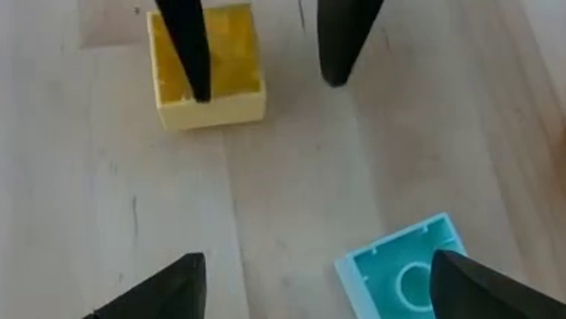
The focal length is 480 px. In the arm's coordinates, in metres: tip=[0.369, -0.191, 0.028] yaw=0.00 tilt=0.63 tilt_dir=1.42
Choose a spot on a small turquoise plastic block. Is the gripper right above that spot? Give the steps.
Small turquoise plastic block: at (402, 285)
Going straight down, the gripper lands at: (297, 284)
Error right in the image ≈ 0.026 m
Error up in the image ≈ -0.002 m
Image right, in the arm's axes = (cos(yaw), sin(yaw)) = (cos(0.00), sin(0.00)) = (1.000, 0.000)
Image up, in the arm's axes = (-sin(yaw), cos(yaw)) = (0.000, 1.000)
Move = error right · image right + error up · image up = 0.026 · (1.000, 0.000) + (-0.002) · (0.000, 1.000) = (0.026, -0.002) m
Target = tip + move = (0.369, -0.191) + (0.026, -0.002) = (0.395, -0.193) m
Distance to move = √(0.026² + (-0.002)²) = 0.026 m
Lined up (within 0.02 m)? 0.026 ≥ 0.02, so no
